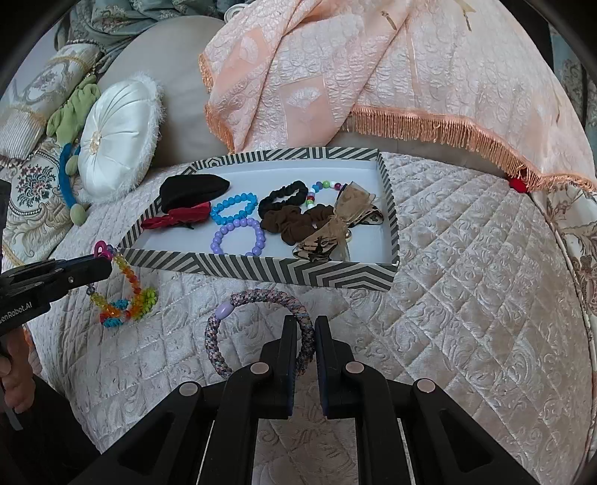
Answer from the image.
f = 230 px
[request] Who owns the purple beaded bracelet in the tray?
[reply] I can't tell from the photo
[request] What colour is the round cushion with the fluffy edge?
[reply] White
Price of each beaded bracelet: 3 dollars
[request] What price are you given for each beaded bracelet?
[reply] Each beaded bracelet is priced at 3 dollars.
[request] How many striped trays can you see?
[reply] One
[request] Depth reading at the quilted cream bed cover seen at column 466, row 299?
[reply] 14.9 centimetres.
